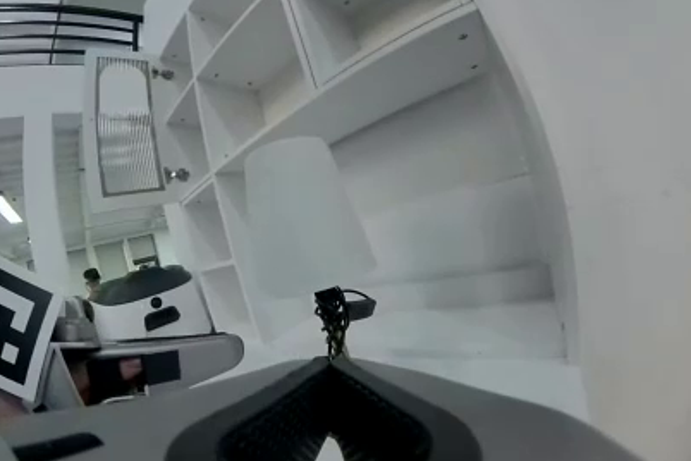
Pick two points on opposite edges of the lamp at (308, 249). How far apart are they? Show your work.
True span ≈ 25.8 cm
Edge pixels: (267, 145), (343, 337)
Apparent span = √((343 - 267)² + (337 - 145)²) = 206 px
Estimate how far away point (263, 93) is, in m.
0.839
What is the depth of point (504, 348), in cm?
37.5
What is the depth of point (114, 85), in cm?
70.7
